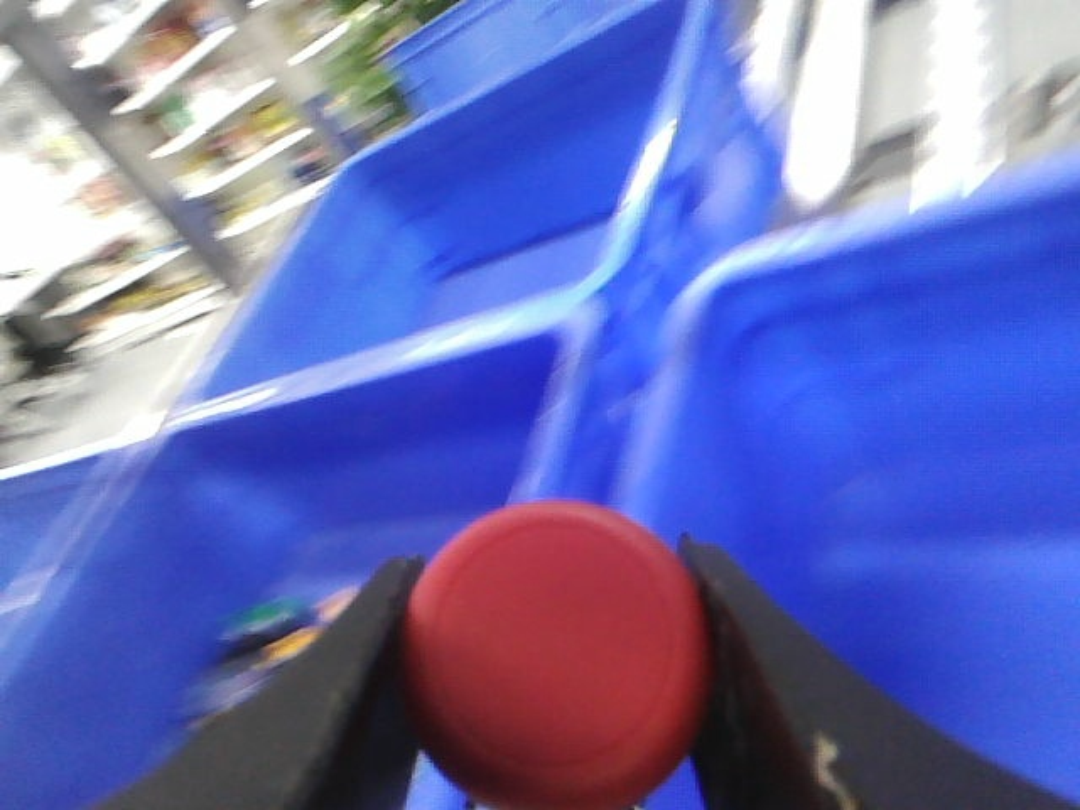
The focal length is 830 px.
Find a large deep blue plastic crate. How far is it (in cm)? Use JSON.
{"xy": [616, 164], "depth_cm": 74.2}
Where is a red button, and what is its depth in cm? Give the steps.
Pixel: (557, 640)
Edge pixels: (404, 655), (707, 655)
Size in pixels = 707 - 404 = 303 px
Actual size ≈ 3.5 cm
Depth = focal length × actual size / size in pixels = 830 × 3.5 / 303 = 9.6 cm
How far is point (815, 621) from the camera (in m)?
0.42
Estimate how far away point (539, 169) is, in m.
0.77
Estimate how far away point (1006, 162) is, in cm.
59.4
